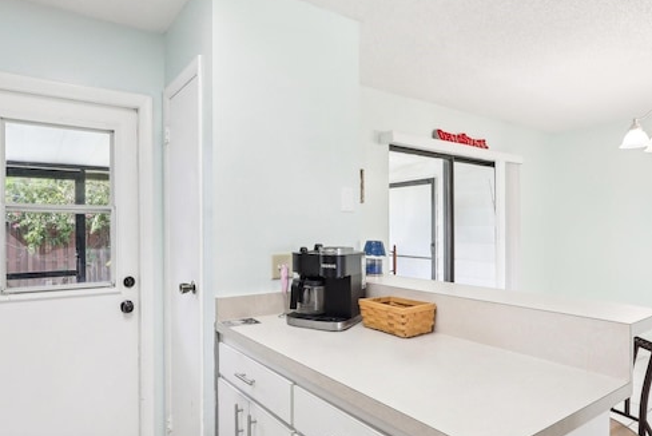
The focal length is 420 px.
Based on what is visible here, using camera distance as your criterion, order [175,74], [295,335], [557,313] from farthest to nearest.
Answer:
1. [175,74]
2. [295,335]
3. [557,313]

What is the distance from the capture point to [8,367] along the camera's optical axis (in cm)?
185

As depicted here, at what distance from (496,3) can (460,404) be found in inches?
77.2

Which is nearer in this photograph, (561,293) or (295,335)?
(295,335)

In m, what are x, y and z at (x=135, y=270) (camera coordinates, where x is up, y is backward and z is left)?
(-0.29, -2.21, 1.05)

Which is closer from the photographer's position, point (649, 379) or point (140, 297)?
point (649, 379)

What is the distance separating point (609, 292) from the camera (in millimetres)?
4635

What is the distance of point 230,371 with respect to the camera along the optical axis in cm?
165

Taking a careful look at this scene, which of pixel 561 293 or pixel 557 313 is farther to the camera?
pixel 561 293

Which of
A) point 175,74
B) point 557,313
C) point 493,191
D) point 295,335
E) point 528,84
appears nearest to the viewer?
point 557,313

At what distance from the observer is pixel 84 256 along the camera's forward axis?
2091mm

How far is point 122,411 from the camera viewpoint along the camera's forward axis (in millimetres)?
2134

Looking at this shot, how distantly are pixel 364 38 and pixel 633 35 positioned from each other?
1495mm

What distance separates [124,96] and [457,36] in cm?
188

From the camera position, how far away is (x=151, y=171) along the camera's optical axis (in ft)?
7.35

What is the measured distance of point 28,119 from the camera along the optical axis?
6.42 feet

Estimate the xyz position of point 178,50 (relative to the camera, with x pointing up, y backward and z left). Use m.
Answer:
(0.86, -2.15, 0.77)

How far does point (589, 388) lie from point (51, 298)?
223 centimetres

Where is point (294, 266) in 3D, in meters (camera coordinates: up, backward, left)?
(-0.21, -1.80, 0.14)

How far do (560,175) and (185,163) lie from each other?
4418 mm

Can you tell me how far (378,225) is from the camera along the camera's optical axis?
332 centimetres

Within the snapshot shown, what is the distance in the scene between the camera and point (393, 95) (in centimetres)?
354

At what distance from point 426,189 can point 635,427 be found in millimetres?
2258
